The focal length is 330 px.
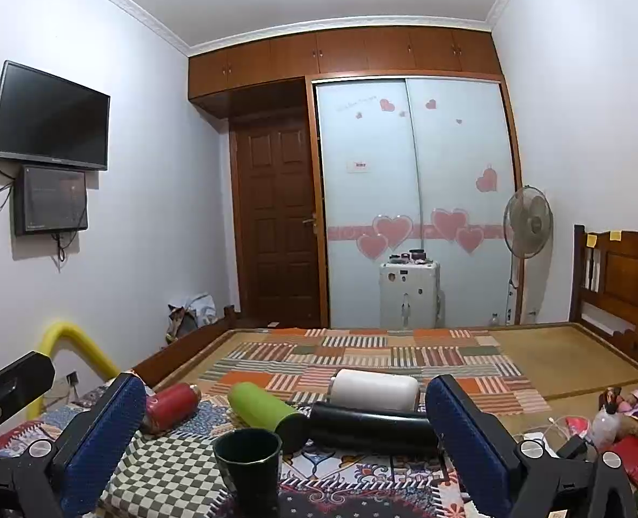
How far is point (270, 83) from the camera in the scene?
2.34m

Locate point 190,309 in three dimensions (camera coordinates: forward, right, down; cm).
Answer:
(205.9, -84.2, 32.7)

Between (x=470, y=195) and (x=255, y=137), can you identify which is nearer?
(x=470, y=195)

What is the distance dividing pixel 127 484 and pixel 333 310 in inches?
85.68

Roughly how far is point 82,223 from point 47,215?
21.8 centimetres

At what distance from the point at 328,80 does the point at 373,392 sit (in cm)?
237.3

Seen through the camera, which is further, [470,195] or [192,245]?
[192,245]

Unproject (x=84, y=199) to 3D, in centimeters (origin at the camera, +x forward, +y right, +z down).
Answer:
(127.2, -108.8, -30.6)

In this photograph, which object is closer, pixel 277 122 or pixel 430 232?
pixel 430 232

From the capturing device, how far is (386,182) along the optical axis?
7.584 feet

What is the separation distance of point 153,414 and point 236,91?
8.479 feet

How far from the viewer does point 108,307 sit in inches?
59.30

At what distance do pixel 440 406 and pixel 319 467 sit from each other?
359mm

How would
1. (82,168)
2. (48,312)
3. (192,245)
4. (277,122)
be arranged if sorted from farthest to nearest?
(277,122)
(192,245)
(82,168)
(48,312)

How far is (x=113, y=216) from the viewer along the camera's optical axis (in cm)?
158.1

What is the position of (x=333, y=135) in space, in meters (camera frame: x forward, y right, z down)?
(2.341, 0.122, -0.908)

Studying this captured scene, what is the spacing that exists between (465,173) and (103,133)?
2.30 meters

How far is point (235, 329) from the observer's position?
1698mm

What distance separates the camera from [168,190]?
216.2 centimetres

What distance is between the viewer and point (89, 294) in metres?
1.37

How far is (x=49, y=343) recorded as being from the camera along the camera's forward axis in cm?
103.5

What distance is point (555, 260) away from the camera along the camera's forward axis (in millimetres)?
1696

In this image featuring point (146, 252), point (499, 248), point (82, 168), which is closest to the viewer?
point (82, 168)
